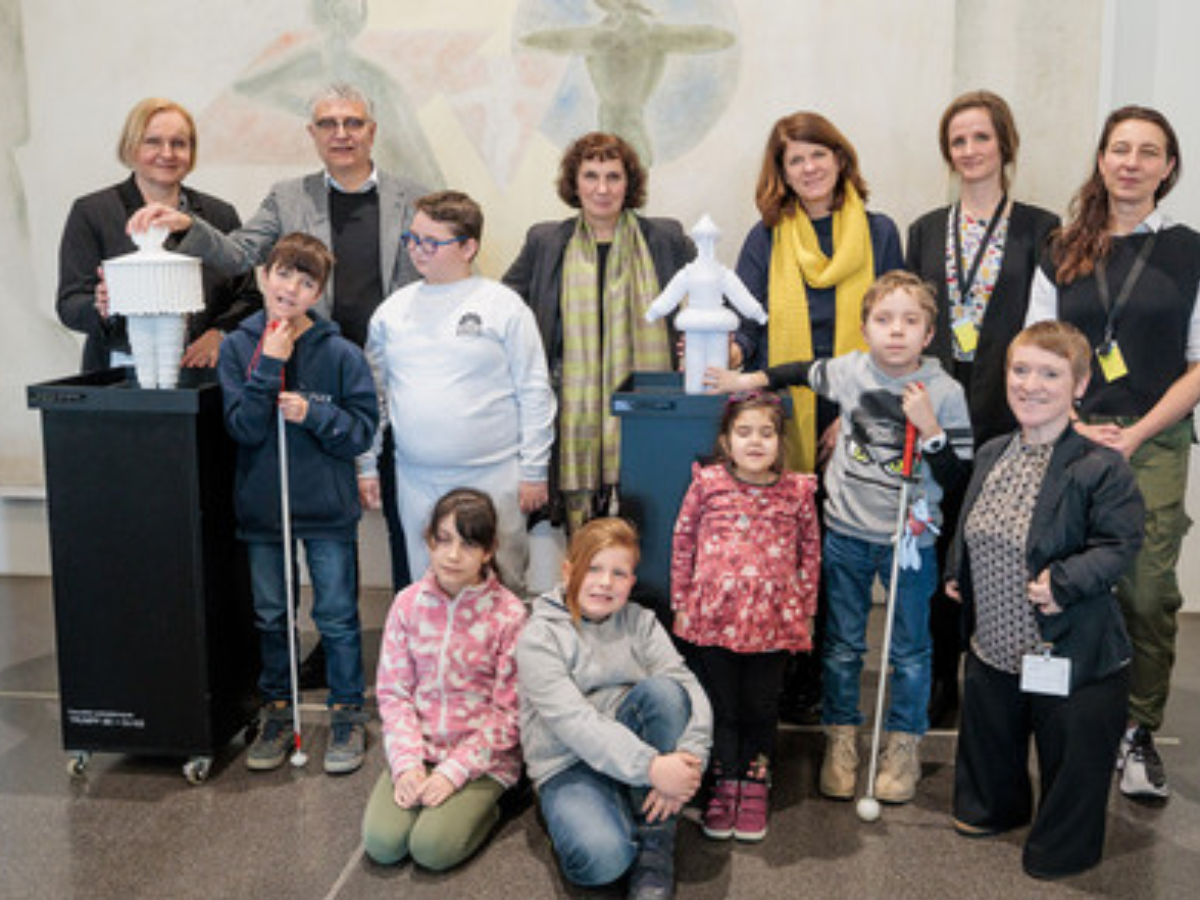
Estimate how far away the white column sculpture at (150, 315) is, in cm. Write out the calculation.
Endpoints: (150, 228), (168, 389)
True span ≈ 38.9 cm
Span in pixels = √((168 − 150)² + (389 − 228)²) = 162 px
Focal length ≈ 1300 px
Depth = focal length × true span / span in pixels = 1300 × 38.9 / 162 = 312.2 cm
